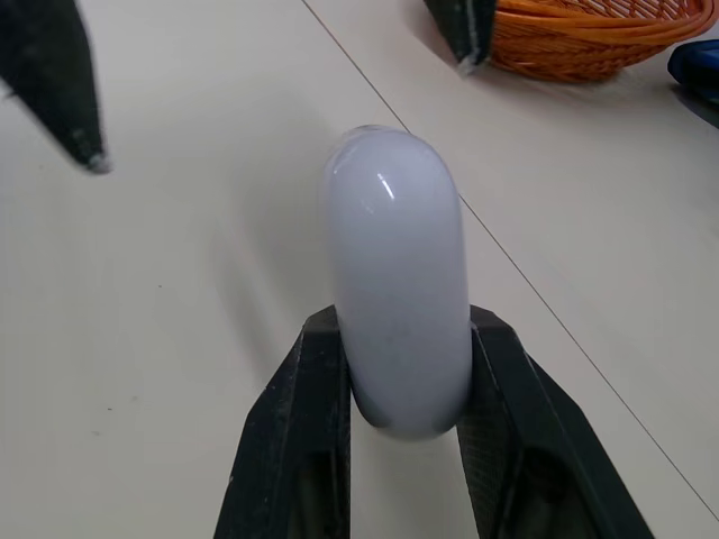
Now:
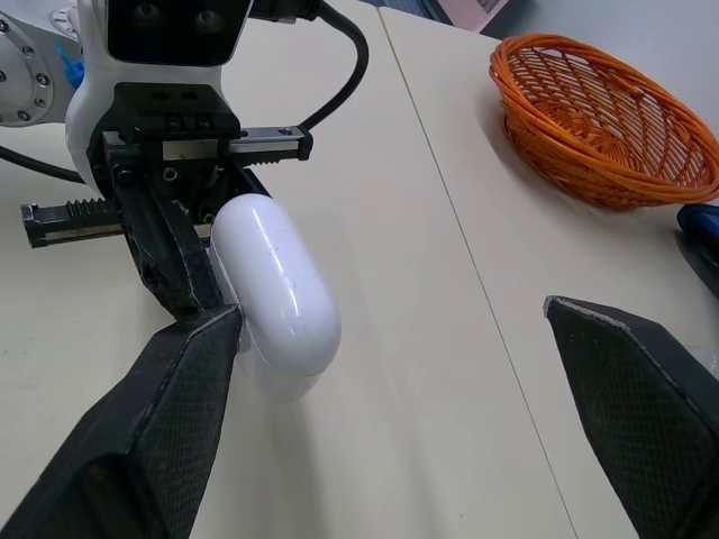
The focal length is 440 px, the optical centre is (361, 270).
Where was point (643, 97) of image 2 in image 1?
out of view
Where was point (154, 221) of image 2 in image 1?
moved
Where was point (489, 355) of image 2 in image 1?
[510, 295]
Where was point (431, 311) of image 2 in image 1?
hidden
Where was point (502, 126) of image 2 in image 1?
[438, 26]
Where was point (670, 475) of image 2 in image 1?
on the gripper
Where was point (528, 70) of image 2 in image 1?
out of view
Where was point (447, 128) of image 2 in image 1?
[375, 45]
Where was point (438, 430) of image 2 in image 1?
hidden
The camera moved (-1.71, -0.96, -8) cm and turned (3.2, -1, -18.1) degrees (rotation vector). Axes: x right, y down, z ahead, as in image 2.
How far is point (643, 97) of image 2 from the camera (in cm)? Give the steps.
Match in image 1: out of view, so can't triangulate
Estimated depth ≈ 57.7 cm
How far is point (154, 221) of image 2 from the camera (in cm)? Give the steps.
Match in image 1: it moved, so can't triangulate
Estimated depth ≈ 13.8 cm
